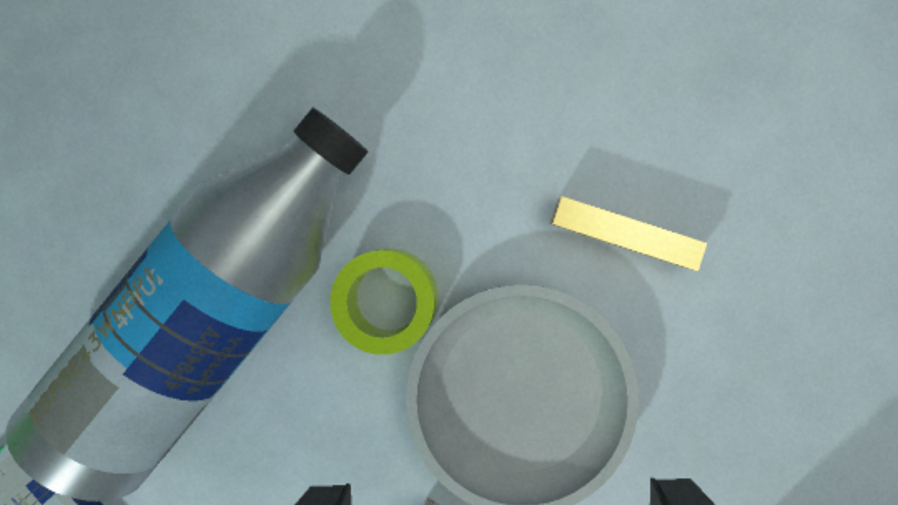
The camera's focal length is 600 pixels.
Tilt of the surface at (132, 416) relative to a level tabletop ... 31°
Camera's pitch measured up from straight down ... 6°
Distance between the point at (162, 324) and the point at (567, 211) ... 17 cm
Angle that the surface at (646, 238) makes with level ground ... 0°
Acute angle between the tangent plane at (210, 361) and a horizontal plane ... 53°
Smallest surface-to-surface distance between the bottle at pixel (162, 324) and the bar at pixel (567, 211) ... 9 cm
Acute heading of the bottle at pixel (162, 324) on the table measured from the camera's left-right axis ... 51°
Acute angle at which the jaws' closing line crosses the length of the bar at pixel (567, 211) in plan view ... 20°
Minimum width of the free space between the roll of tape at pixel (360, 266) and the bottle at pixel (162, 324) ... 1 cm
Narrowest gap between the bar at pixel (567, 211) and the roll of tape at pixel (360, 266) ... 6 cm
